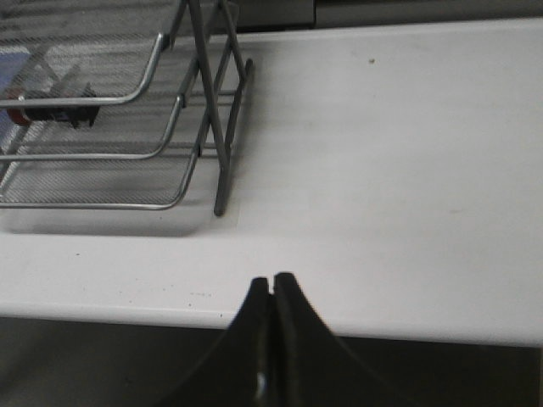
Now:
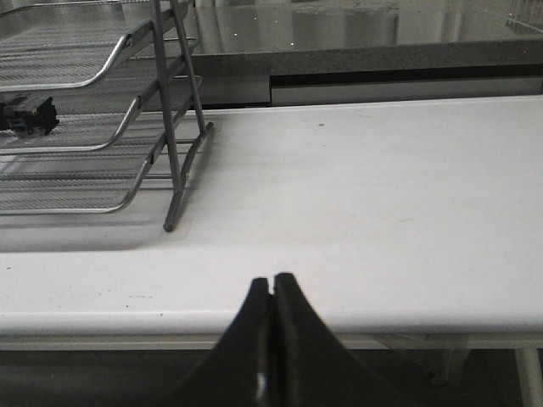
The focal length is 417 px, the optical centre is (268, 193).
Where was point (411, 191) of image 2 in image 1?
[466, 167]
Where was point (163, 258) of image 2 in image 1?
[216, 248]
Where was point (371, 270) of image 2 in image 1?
[418, 273]
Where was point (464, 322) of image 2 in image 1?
[504, 338]
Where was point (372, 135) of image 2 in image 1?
[430, 79]
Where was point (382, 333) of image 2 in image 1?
[424, 342]
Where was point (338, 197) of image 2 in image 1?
[387, 173]
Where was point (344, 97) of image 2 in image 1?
[400, 18]
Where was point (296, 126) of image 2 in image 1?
[344, 64]
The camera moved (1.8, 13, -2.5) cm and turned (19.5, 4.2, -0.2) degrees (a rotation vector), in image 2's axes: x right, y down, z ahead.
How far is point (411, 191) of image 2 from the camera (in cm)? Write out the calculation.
Same point in image 1: (466, 167)
Lens distortion: small
Corrected for the turn = (466, 167) rotated by (-19.5, -4.2, 0.2) degrees = (436, 311)
Parallax in y = 311 - 191 = 120 px
Pixels from centre = 311 - 193 = 118 px
Depth = (focal length * move down - pixels from centre * move ahead) / parallax = (417 * 13 - 118 * (-2.5)) / 120 = (5421 - (-295)) / 120 = 5716 / 120 = 47.6 cm
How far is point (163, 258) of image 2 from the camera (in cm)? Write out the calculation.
Same point in image 1: (216, 248)
Lens distortion: small
Corrected for the turn = (216, 248) rotated by (-19.5, -4.2, 0.2) degrees = (176, 407)
Parallax in y = 407 - 258 = 149 px
Pixels from centre = 407 - 193 = 214 px
Depth = (focal length * move down - pixels from centre * move ahead) / parallax = (417 * 13 - 214 * (-2.5)) / 149 = (5421 - (-535)) / 149 = 5956 / 149 = 40.0 cm
